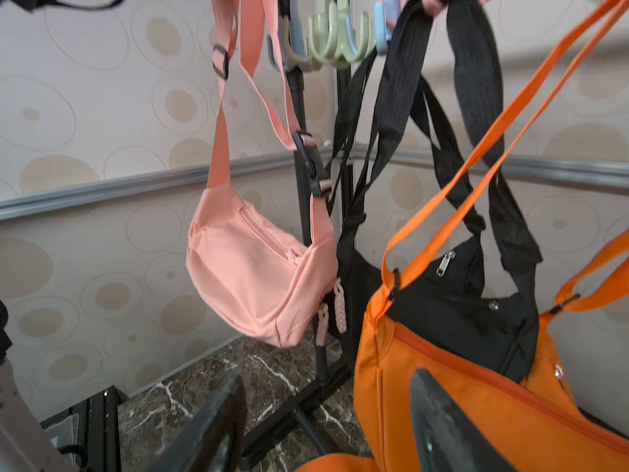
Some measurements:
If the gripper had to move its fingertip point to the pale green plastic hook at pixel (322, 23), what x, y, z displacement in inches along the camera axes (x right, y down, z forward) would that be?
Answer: (-0.2, -9.8, 6.8)
